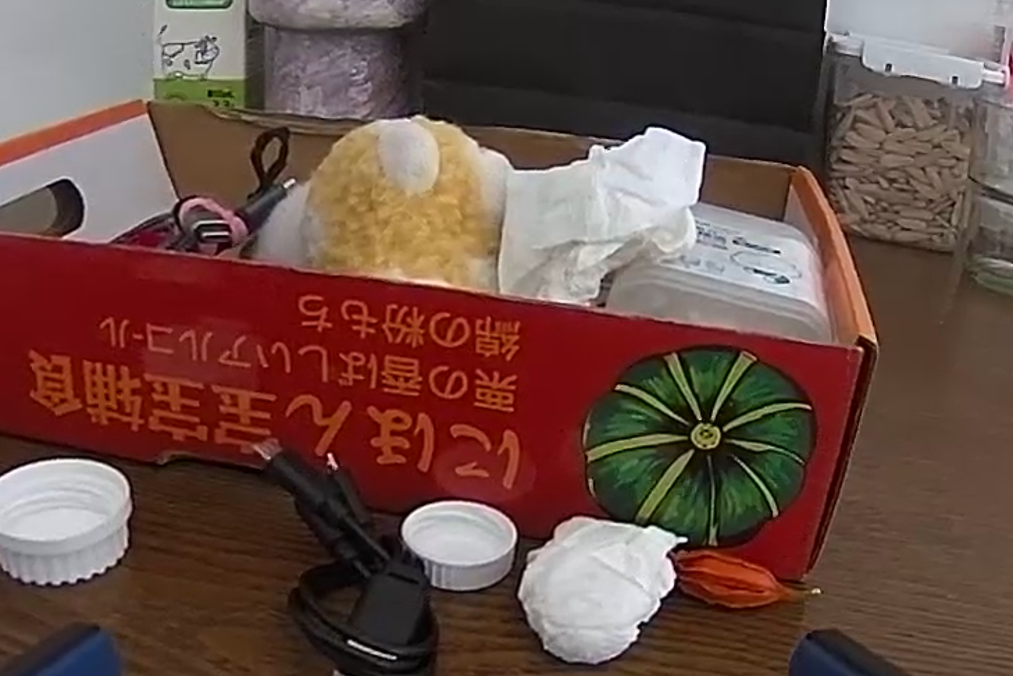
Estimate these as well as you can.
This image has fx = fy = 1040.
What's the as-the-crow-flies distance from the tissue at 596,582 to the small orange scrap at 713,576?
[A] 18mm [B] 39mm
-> B
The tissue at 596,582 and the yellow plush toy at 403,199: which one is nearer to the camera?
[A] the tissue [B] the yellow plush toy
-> A
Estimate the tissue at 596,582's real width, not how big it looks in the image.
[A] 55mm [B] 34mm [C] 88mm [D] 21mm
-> B
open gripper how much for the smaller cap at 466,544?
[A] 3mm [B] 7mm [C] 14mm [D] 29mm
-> D
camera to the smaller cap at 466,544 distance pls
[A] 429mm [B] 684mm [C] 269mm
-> C
